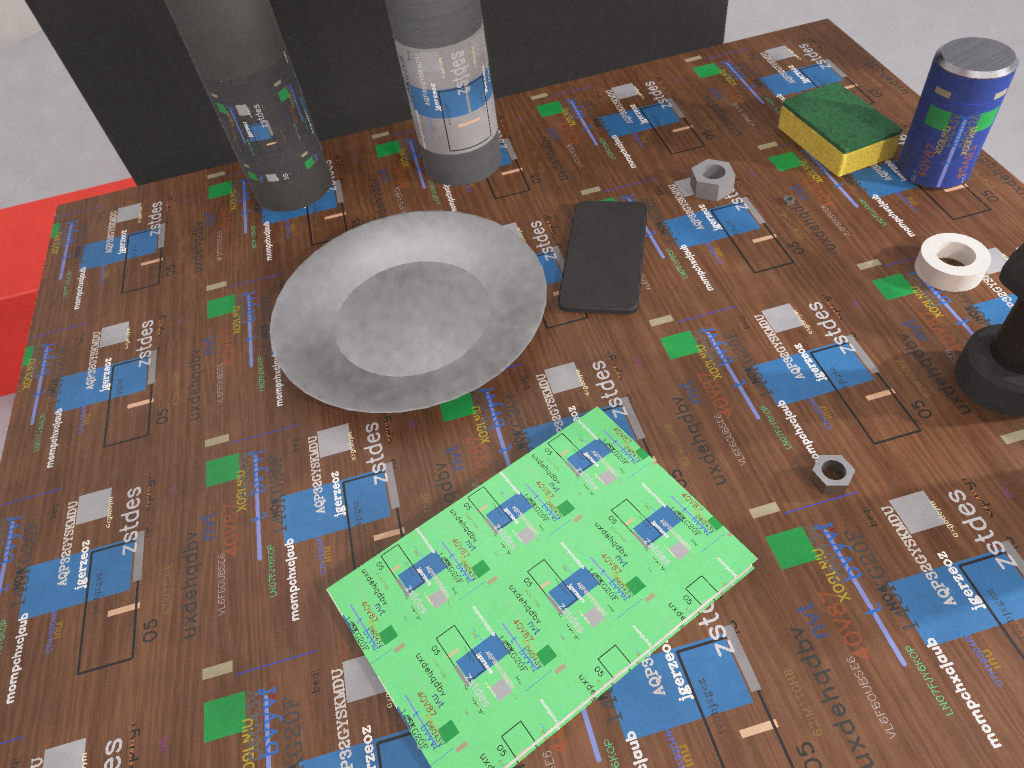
The distance from the camera to the plate at [408, 311] is 27 inches.
The camera is separated from the sponge at [839, 128] by 30 inches.
In the comparison between the spot at pixel [590, 485] and the spot at pixel [446, 246], the closer to the camera is the spot at pixel [590, 485].
From the viewpoint of this photo, the spot at pixel [599, 370] is 25 inches away.
Measured from the camera, the closer of the spot at pixel [1022, 252] and the phone at [604, 258] is the spot at pixel [1022, 252].
